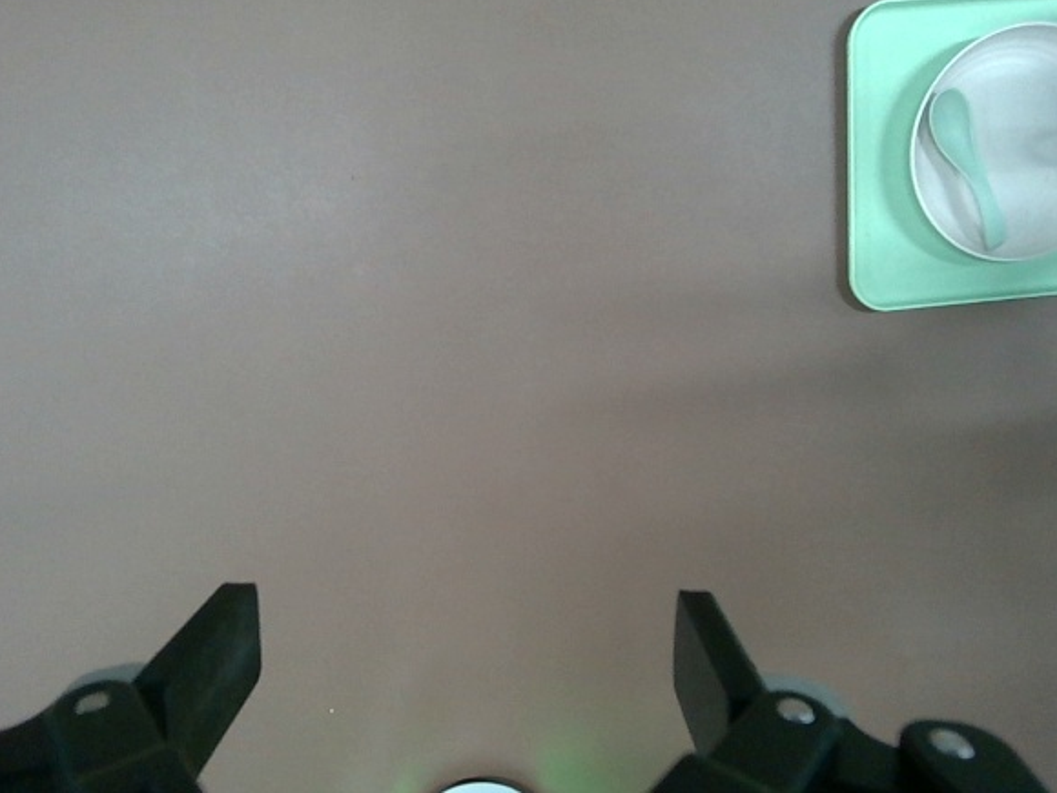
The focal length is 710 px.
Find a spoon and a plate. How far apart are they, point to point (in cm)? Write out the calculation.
Spoon: pixel (950, 119), depth: about 60.8 cm
Plate: pixel (1023, 77), depth: about 60.7 cm
Gap across the image: about 7.2 cm
Depth gap = 60.8 - 60.7 = 0.1 cm
Straight-line distance = sqrt(gap across the image^2 + depth gap^2) = sqrt(7.2^2 + 0.1^2) = 7.2 cm
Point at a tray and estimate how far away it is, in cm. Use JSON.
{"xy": [901, 265], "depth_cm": 63.9}
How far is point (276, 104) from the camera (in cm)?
59.7
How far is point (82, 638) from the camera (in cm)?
67.3
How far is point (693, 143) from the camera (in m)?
0.617
